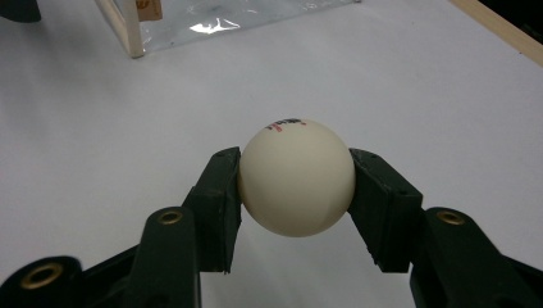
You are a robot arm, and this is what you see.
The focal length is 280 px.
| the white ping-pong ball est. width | 3 centimeters |
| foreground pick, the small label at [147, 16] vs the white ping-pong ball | The white ping-pong ball |
